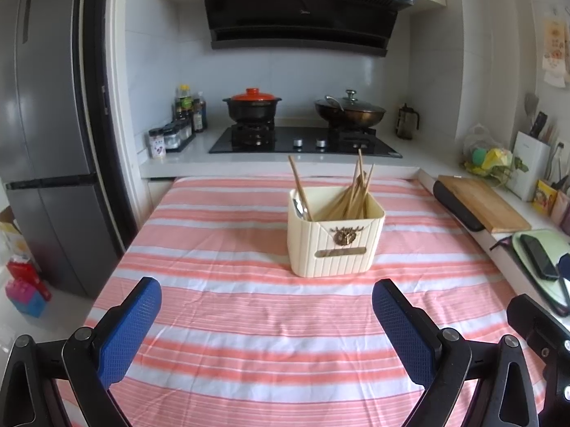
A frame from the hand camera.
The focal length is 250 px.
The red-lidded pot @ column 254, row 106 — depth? Depth: 95.5 centimetres.
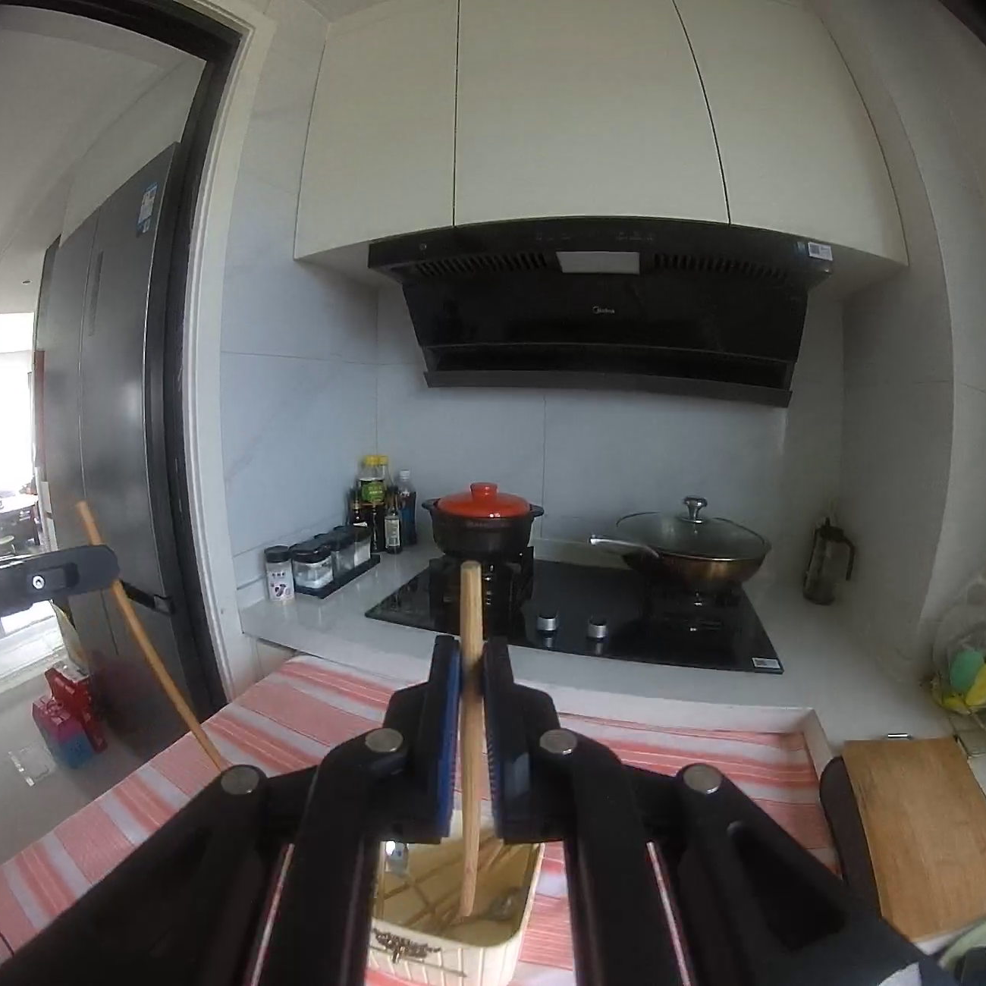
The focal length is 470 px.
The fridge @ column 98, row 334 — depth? Depth: 80.9 centimetres.
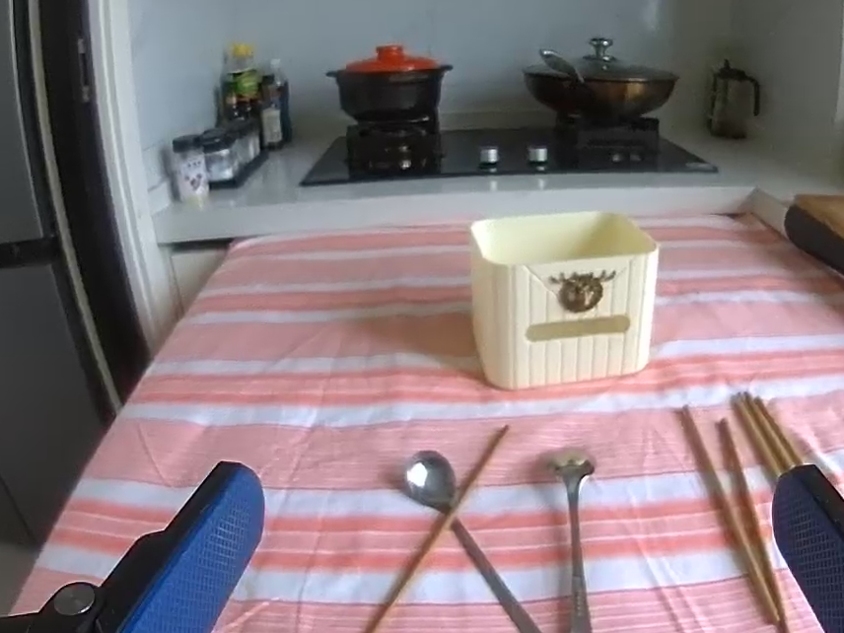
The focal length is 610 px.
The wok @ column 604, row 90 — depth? Depth: 108.0 centimetres.
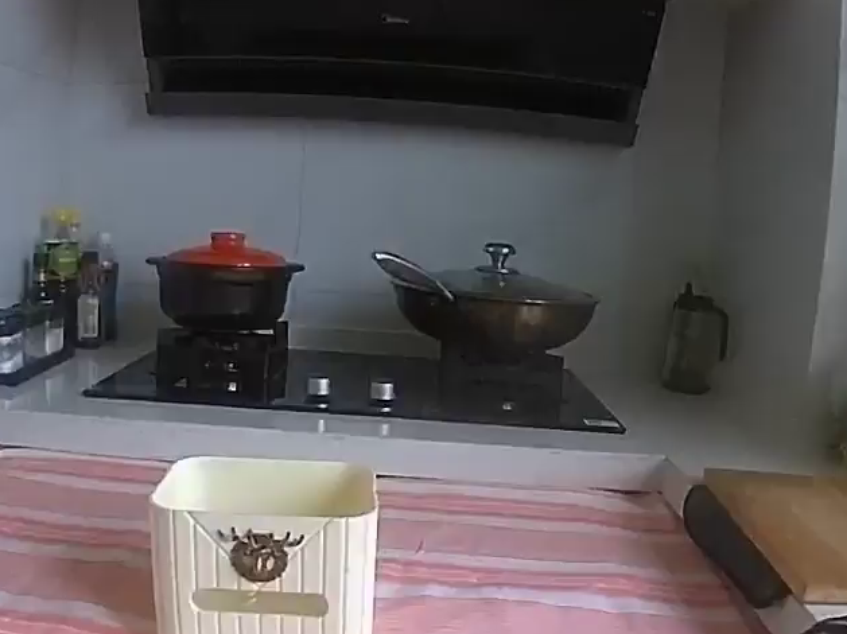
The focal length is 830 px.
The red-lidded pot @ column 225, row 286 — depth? Depth: 119.1 centimetres.
